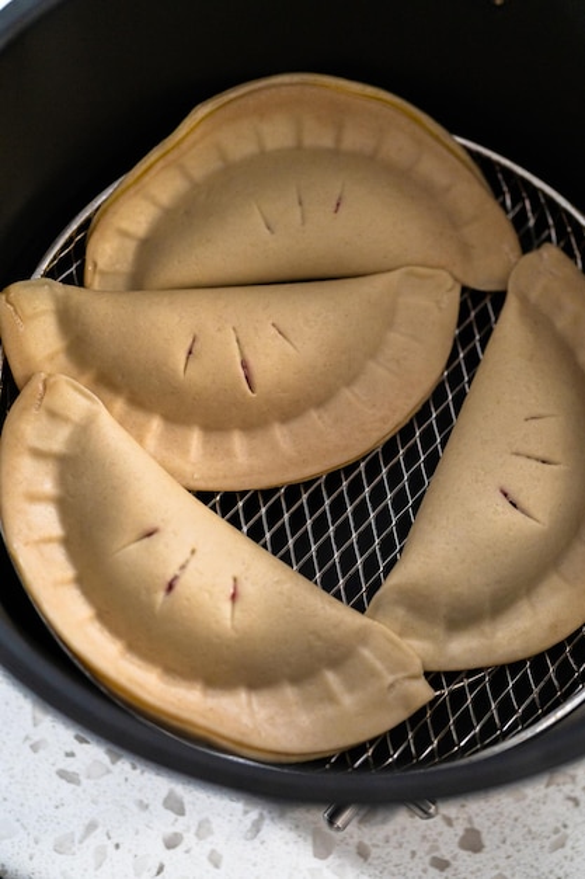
lens-to-half-moon shaped pastry at (299,195) distance (centimetres): 57.8
the half-moon shaped pastry at (299,195) longest dimension (centimetres): 13.0
